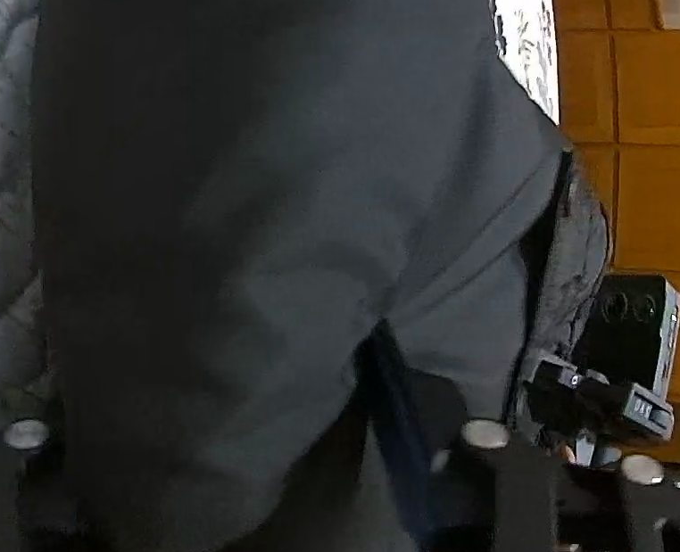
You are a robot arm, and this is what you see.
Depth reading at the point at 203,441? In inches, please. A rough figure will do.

About 3 inches

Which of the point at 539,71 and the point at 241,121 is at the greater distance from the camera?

The point at 539,71

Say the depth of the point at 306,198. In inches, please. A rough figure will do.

About 3 inches

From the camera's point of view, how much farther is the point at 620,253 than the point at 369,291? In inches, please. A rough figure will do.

About 57 inches

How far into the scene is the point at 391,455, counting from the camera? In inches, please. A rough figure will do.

About 4 inches

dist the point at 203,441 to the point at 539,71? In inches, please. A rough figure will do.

About 25 inches

